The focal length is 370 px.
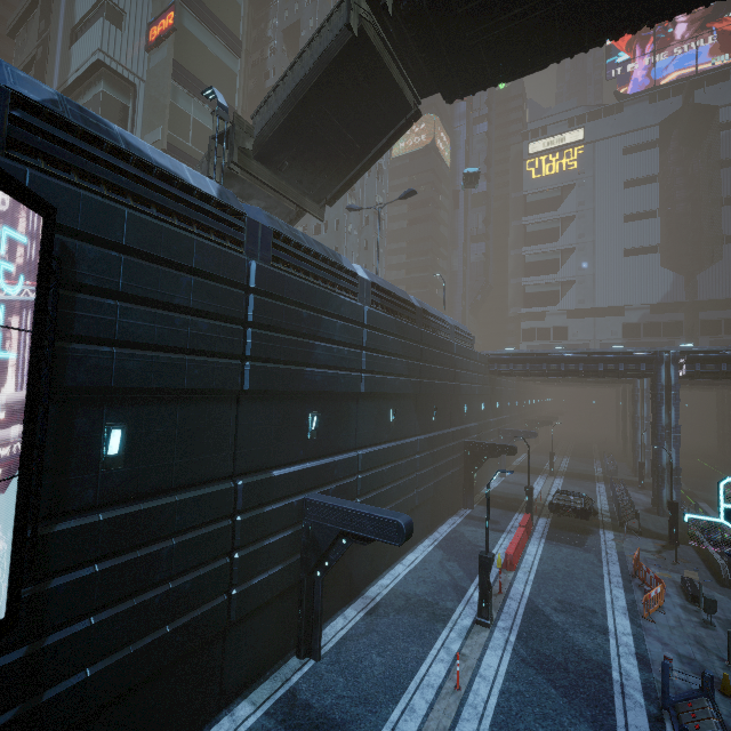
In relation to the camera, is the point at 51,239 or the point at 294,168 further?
the point at 294,168

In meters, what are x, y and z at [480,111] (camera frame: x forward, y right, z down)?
(72.12, 22.65, -50.15)

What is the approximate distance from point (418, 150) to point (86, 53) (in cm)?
5200

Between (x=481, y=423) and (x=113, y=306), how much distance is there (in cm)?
2933

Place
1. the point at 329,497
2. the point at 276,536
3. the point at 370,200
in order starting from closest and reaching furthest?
the point at 276,536 < the point at 329,497 < the point at 370,200

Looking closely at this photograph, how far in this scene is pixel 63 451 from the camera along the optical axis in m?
6.59

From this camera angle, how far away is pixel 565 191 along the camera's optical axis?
6812 centimetres

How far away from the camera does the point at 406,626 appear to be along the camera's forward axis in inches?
519

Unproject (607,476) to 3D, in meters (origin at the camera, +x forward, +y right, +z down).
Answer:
(39.22, 25.92, 11.95)

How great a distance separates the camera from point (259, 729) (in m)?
9.04

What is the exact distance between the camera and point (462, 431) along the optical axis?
26656 mm

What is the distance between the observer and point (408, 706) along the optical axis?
985 cm

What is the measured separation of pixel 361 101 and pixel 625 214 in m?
67.8

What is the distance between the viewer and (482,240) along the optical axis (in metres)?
70.2

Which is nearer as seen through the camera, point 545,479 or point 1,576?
point 1,576

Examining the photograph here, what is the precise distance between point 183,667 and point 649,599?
16408mm

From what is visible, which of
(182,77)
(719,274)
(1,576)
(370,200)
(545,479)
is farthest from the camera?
(719,274)

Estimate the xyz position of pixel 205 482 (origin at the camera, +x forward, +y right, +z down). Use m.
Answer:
(9.26, -4.06, 2.97)

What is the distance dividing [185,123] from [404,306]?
22006mm

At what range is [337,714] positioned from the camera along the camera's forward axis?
375 inches

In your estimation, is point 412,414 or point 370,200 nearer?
point 412,414

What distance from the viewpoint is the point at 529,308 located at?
2736 inches

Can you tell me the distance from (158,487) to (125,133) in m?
7.92
